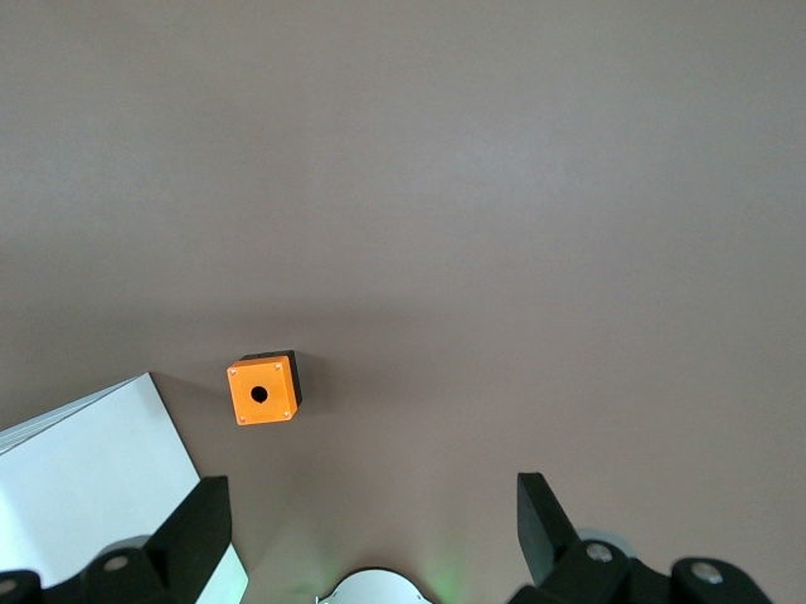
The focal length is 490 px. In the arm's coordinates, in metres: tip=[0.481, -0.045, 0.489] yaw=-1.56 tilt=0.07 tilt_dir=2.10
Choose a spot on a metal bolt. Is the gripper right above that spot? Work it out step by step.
Metal bolt: pixel (703, 571)
Going straight down, the gripper lands at: (416, 293)
Offset right in the picture ~ 0.072 m
Offset up in the picture ~ 0.017 m, ignoring height (the point only appears below the landing spot because of the viewpoint)
Picture right, in the arm's axes = (cos(yaw), sin(yaw)) = (cos(-1.56), sin(-1.56)) = (0.011, -1.000)
Picture up, in the arm's axes = (-sin(yaw), cos(yaw)) = (1.000, 0.011)
Move = offset right * picture right + offset up * picture up = 0.072 * (0.011, -1.000) + 0.017 * (1.000, 0.011) = (0.018, -0.072) m
Target = tip + move = (0.481, -0.045) + (0.018, -0.072) = (0.499, -0.117) m
Distance to move = sqrt(0.018**2 + (-0.072)**2) = 0.074 m
Lined up (within 0.02 m)? 0.074 >= 0.02, so no
